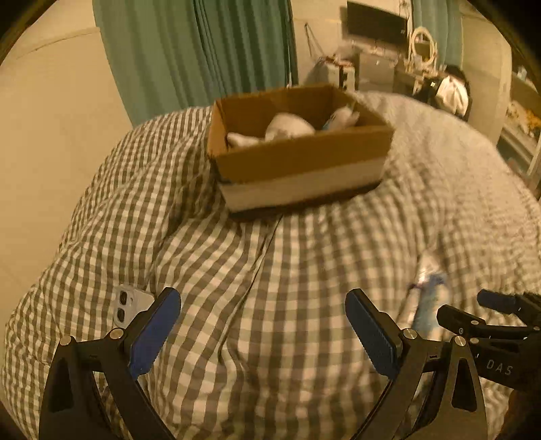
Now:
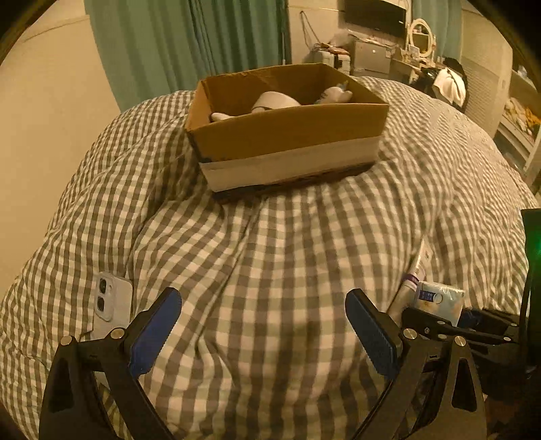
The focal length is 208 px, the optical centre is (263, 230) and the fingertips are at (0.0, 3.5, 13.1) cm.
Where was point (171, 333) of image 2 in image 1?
[197, 340]
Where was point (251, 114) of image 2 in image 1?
[267, 141]
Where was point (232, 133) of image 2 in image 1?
[250, 159]
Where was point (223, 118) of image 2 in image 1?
[238, 140]
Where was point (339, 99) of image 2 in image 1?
[347, 121]
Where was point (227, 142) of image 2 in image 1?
[246, 167]
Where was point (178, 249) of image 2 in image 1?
[201, 265]
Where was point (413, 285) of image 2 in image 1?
[417, 295]
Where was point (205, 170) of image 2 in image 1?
[224, 191]
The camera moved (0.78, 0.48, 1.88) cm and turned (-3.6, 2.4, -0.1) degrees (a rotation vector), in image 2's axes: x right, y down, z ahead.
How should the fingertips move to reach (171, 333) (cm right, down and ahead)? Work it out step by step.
Same point in image 1: (197, 340)
Lens distortion: too large to triangulate
Estimated depth ≈ 12.9 cm
Right of the camera ≈ -6.7 cm
Down from the camera ≈ 7.5 cm
From the fingertips = (right, down, depth) − fingertips = (-6.7, 7.5, 12.9) − (0.0, 3.5, 13.1) = (-6.7, 4.0, -0.2) cm
Between the fingers? no
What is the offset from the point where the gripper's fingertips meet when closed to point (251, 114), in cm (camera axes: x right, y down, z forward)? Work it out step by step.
Same point in image 1: (267, 141)
Lens distortion: too large to triangulate
Estimated depth ≈ 16.0 cm
Right of the camera ≈ -1.1 cm
Down from the camera ≈ -10.0 cm
From the fingertips = (right, down, depth) − fingertips = (-1.1, -10.0, 16.0) − (0.0, 3.5, 13.1) = (-1.1, -13.5, 2.9) cm
Between the fingers? no
